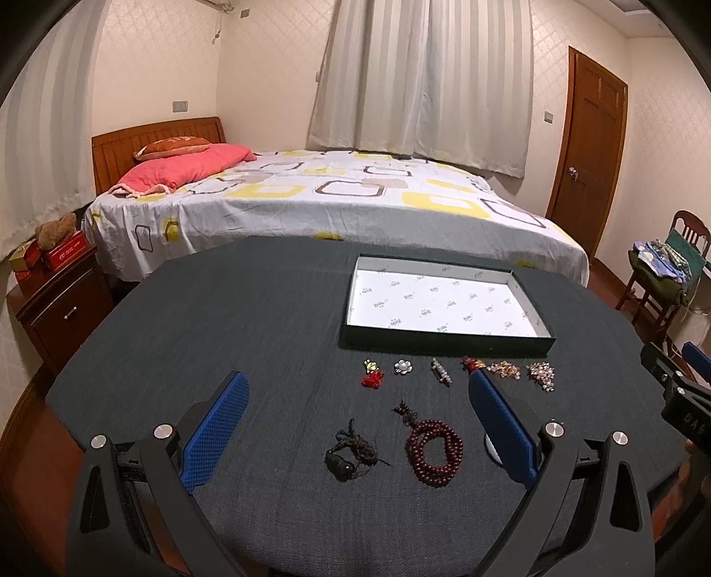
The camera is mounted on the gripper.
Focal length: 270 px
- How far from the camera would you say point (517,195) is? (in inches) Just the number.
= 73.7
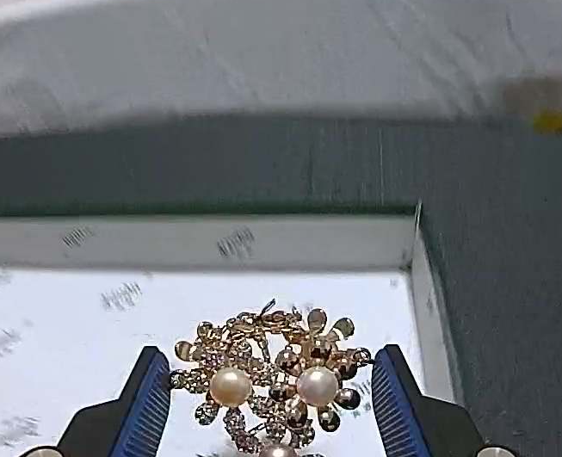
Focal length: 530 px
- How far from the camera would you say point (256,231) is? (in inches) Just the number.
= 8.6
